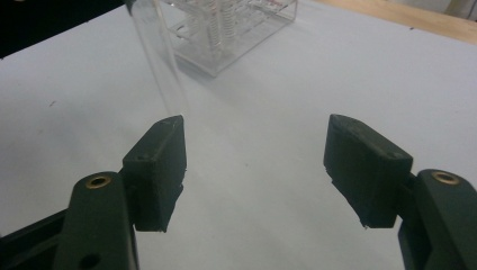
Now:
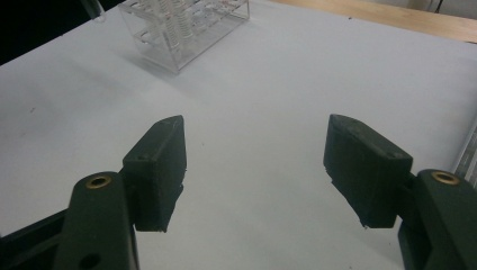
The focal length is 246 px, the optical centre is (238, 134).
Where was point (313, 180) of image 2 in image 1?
hidden
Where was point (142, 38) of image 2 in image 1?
[177, 33]
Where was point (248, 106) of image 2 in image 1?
[298, 123]
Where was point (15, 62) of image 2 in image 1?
[36, 48]
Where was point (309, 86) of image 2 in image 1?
[370, 105]
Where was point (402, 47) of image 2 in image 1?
out of view
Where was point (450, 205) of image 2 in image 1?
on the gripper
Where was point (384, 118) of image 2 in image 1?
[468, 155]
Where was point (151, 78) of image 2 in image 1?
[184, 78]
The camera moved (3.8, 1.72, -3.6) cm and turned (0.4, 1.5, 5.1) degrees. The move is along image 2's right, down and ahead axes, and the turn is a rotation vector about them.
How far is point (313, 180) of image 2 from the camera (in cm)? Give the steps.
Same point in image 1: hidden, so can't triangulate
Estimated depth ≈ 20.5 cm
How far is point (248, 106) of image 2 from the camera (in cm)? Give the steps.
Same point in image 1: (298, 123)
Lens distortion: small
With the camera's turn undone = (298, 123) rotated by (-0.4, -1.5, -5.1) degrees = (290, 120)
Parallax in x = 290 - 248 = 42 px
Pixels from centre = 290 - 238 = 52 px
Depth = (focal length * move right - pixels from centre * move ahead) / parallax = (246 * 3.8 - 52 * (-3.6)) / 42 = (934.8 - (-187.2)) / 42 = 1122 / 42 = 26.7 cm
